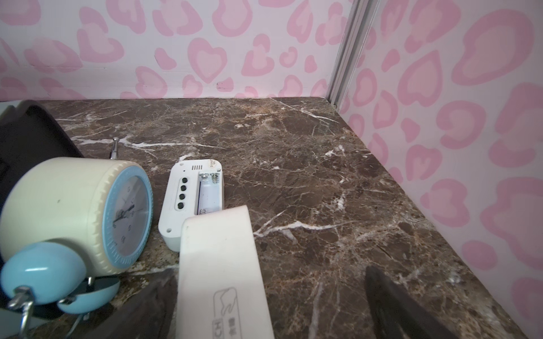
Tell me the depth offset from the spot at (154, 317) to the spot at (408, 136). [inches]
=> About 9.6 inches further away.
distance from camera to the spot at (62, 121) in inches?
=> Approximately 11.5 inches.
Which is closer to the camera if you compare the spot at (481, 65) and the spot at (85, 312)?
=> The spot at (85, 312).
Distance from the spot at (133, 43) to the spot at (85, 312) in inches?
=> Looks like 15.1 inches.
Could you check if the spot at (133, 43) is closer to the camera than 20 inches?
=> yep
How far into the scene is the spot at (102, 141), counting from the camera in inches?
=> That's 10.7 inches.
